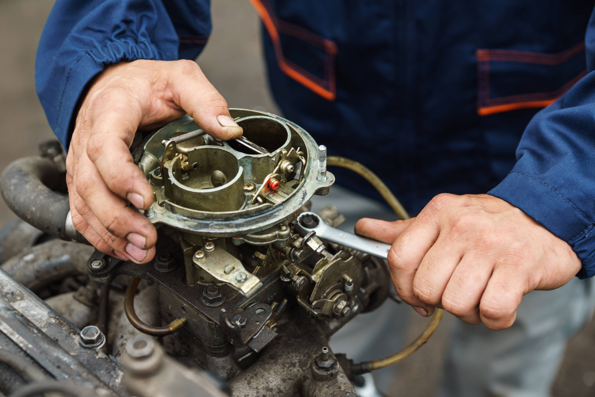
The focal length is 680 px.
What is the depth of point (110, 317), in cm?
61.1
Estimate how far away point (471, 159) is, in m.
0.845
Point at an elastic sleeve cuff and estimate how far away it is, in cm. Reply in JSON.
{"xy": [89, 73], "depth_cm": 60.6}
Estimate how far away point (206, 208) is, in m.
0.495
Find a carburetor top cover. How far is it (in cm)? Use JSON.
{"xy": [232, 176], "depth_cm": 53.3}
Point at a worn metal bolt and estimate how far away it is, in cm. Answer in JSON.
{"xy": [322, 163], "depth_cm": 51.9}
